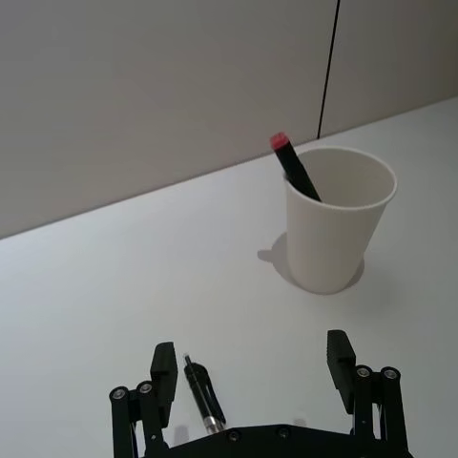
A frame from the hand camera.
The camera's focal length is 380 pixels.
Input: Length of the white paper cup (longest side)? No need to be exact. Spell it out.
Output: twelve centimetres
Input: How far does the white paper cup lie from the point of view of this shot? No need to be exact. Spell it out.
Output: twenty-eight centimetres
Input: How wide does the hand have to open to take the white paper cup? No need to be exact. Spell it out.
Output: seven centimetres
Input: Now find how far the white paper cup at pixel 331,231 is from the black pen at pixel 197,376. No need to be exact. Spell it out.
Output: fourteen centimetres
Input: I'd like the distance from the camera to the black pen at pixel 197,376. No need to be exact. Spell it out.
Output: twenty-eight centimetres
